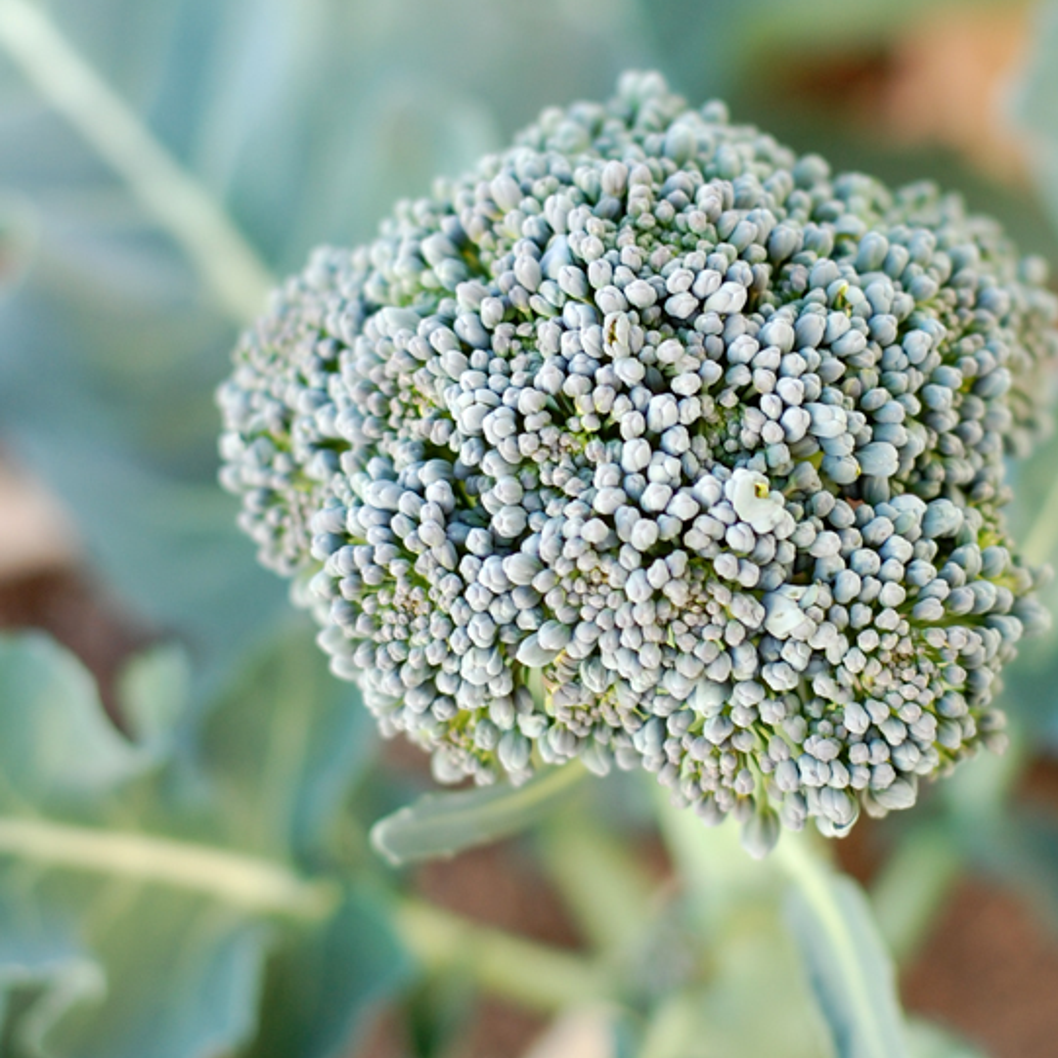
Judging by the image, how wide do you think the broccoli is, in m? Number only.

0.085

